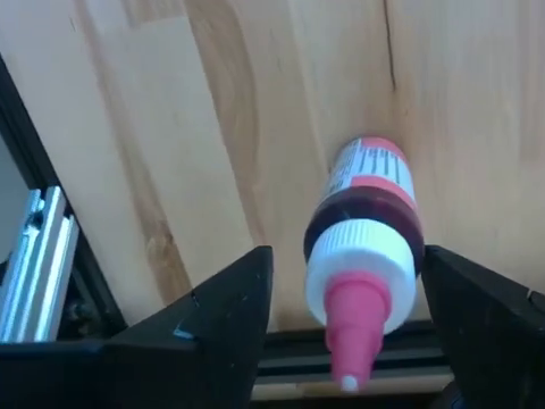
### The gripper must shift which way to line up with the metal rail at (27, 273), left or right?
Left!

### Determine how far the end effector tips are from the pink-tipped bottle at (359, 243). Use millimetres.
Close to 26 mm.

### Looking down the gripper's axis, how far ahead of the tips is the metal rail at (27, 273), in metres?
0.06 m from the fingertips.

